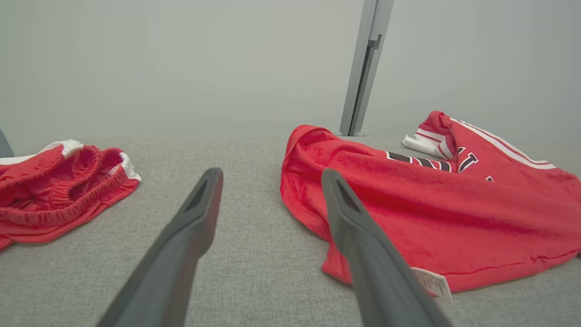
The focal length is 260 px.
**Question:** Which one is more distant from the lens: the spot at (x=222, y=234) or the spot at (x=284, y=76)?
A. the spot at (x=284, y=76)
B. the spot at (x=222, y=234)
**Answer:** A

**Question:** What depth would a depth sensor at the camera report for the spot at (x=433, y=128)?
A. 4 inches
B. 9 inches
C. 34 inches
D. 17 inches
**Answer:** D

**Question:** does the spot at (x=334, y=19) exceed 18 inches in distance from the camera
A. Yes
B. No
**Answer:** A

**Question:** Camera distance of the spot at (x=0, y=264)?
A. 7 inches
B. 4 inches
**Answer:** A

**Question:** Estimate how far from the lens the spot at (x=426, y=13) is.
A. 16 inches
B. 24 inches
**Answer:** B

